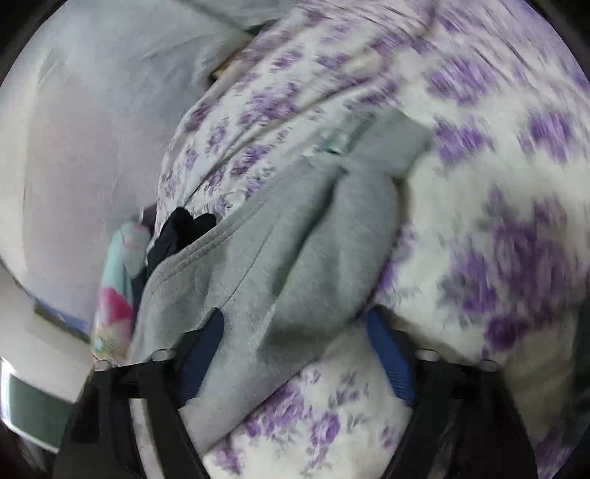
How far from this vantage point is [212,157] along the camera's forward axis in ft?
1.010

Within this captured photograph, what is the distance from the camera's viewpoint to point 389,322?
8.9 centimetres

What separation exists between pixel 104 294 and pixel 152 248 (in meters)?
0.327

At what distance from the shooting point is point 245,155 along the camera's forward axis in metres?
0.269

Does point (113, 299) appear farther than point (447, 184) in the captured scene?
Yes

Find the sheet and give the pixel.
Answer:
(497, 239)

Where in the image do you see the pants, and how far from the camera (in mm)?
(295,250), 123 mm

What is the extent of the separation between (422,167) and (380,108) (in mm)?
83

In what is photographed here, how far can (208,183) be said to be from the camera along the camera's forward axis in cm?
33.7

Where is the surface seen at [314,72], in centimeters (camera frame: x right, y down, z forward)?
(2.1, -21.0, 20.6)

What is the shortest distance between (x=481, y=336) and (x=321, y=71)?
0.281 metres

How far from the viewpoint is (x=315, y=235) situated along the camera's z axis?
0.118m

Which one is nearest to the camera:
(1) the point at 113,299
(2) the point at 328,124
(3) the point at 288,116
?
(2) the point at 328,124

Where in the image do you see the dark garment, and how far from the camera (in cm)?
(181, 228), 24.4 cm

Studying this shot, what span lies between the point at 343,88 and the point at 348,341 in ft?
0.760

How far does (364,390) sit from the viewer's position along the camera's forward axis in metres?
0.088

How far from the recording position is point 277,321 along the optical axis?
110mm

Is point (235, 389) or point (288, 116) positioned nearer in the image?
point (235, 389)

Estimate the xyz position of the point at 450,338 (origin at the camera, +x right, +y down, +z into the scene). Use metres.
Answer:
(0.063, 0.036, 0.073)

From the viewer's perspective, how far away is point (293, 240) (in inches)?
4.83

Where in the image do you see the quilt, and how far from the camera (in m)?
(118, 287), 0.446 m
